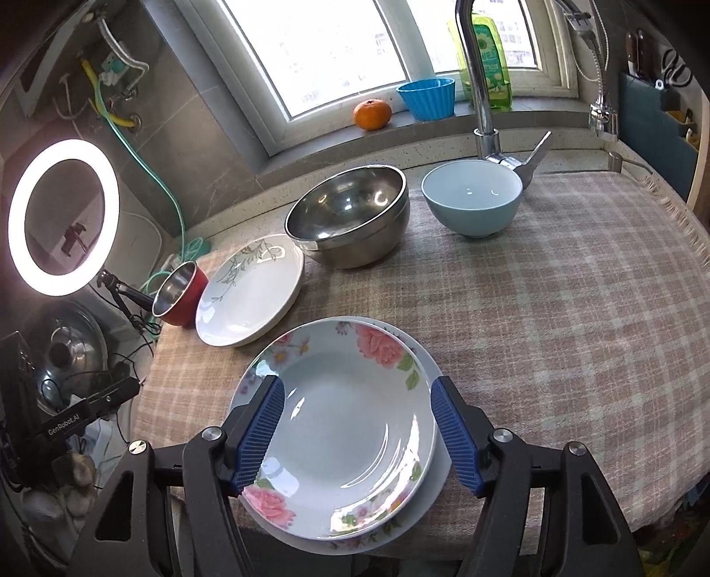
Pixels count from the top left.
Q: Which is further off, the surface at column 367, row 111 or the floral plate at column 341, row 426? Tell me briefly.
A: I think the surface at column 367, row 111.
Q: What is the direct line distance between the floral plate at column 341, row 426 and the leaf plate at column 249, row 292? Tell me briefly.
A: Approximately 24.0 centimeters.
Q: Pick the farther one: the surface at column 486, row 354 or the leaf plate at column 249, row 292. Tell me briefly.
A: The leaf plate at column 249, row 292 is further.
